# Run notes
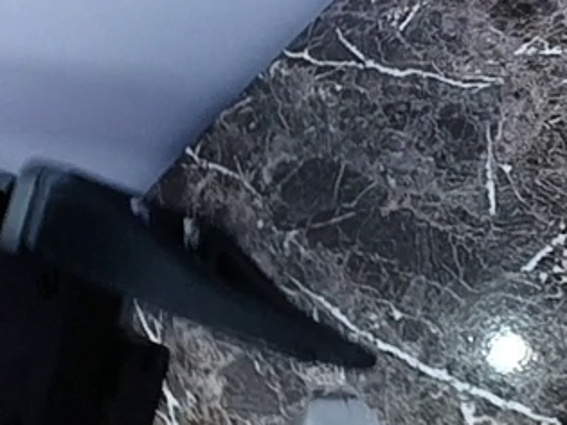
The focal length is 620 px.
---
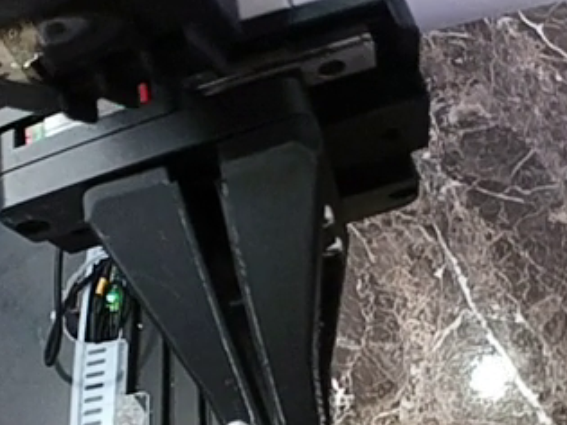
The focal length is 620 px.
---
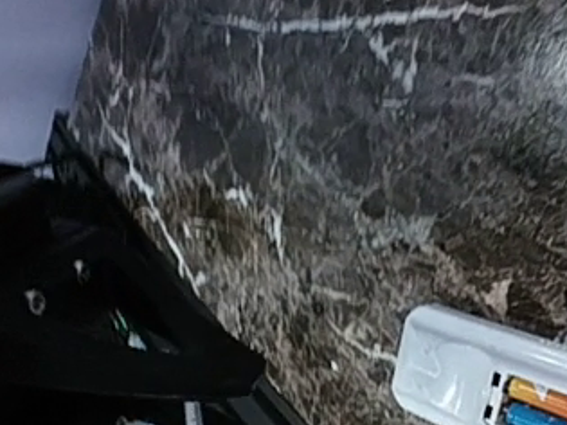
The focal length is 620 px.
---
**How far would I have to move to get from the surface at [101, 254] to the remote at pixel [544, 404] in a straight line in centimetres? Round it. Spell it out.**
Sixteen centimetres

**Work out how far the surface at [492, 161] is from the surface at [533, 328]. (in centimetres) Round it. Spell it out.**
Seven centimetres

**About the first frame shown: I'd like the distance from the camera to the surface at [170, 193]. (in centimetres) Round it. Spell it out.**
Sixty-eight centimetres

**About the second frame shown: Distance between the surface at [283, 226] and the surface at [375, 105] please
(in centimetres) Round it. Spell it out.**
Four centimetres

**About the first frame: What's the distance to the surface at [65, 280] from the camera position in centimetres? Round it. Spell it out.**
Fifteen centimetres

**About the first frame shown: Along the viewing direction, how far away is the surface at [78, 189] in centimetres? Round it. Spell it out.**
Thirteen centimetres

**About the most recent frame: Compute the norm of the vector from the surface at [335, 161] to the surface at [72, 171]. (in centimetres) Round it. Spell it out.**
Forty-three centimetres

